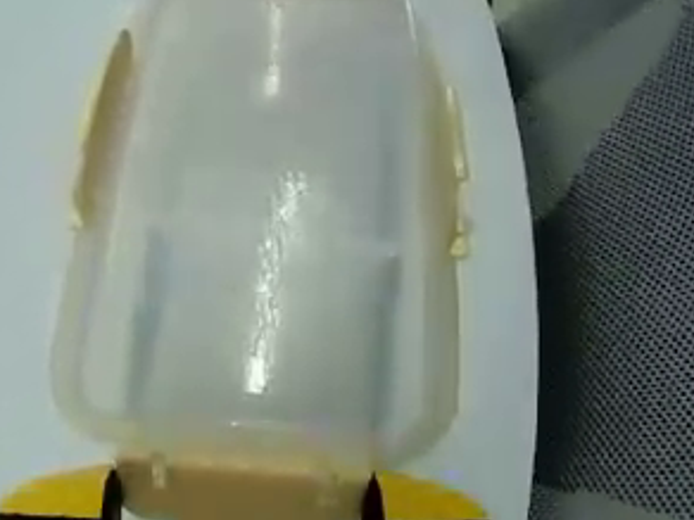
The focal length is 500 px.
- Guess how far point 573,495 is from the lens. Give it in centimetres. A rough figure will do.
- 22cm
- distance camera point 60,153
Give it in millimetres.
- 221mm
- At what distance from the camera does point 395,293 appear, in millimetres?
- 196mm
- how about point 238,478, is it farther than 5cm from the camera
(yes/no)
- yes
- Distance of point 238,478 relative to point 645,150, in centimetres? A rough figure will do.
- 25cm
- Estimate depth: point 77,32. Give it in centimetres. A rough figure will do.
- 25cm
